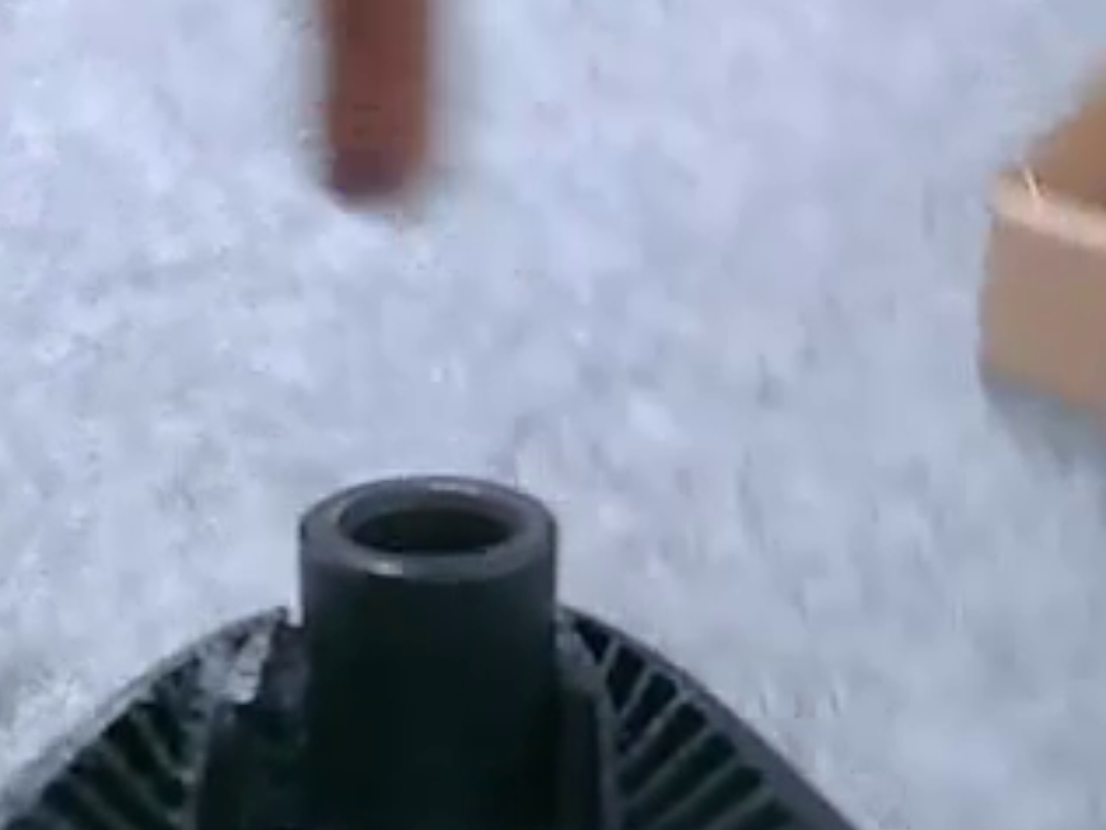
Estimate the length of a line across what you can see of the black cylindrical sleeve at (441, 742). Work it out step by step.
Actual span ~ 1.9 cm
Opposite edges: (302, 742), (565, 742)
Apparent span = 565 - 302 = 263 px
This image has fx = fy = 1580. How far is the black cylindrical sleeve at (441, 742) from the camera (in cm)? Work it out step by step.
Distance = focal length * actual span / apparent span = 1580 * 1.9 / 263 = 11.4 cm
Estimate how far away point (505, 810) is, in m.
0.114
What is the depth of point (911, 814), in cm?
23.8
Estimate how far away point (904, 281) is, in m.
0.331
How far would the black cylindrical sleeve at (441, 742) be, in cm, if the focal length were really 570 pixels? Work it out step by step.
Distance = focal length * actual span / apparent span = 570 * 1.9 / 263 = 4.1 cm
